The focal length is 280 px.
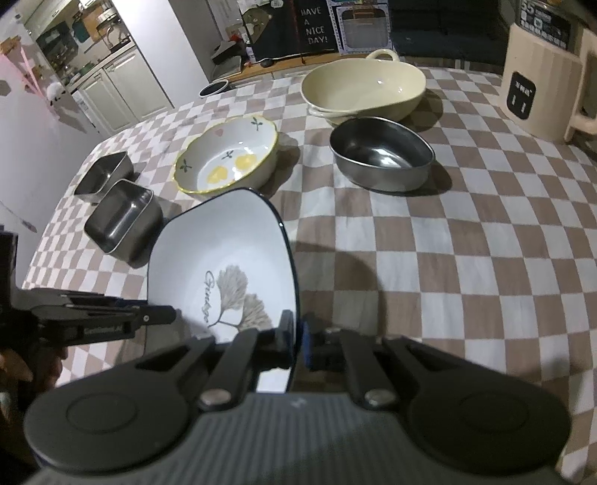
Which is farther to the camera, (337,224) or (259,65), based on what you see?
(259,65)

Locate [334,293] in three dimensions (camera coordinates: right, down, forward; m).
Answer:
(0.031, 0.033, 0.240)

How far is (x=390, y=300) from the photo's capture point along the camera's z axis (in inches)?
8.84

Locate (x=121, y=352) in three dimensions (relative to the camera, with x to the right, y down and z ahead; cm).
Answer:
(-20.6, 11.3, 26.0)

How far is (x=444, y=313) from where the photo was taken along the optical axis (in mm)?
205

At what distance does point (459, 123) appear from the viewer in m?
0.306

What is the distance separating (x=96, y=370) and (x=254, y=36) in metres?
2.087

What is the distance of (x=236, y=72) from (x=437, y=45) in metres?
1.438

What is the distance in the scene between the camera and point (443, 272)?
222mm

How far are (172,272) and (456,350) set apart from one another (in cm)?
25.0

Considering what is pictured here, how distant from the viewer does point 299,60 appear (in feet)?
5.262

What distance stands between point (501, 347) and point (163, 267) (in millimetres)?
302

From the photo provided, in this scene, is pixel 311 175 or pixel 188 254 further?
pixel 311 175

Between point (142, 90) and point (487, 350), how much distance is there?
103.27 inches

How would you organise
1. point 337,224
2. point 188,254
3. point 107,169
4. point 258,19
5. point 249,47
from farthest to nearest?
point 249,47, point 258,19, point 107,169, point 337,224, point 188,254

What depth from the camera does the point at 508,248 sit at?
8.35 inches

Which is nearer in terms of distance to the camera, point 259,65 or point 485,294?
point 485,294

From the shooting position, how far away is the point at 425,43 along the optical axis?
1125mm

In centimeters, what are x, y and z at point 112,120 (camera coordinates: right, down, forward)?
(-180.1, -130.0, 200.2)

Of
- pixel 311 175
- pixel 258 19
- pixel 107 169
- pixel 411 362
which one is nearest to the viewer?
pixel 411 362

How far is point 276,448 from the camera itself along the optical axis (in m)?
0.042

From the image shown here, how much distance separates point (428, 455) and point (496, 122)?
430 mm

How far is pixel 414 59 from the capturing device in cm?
117.3
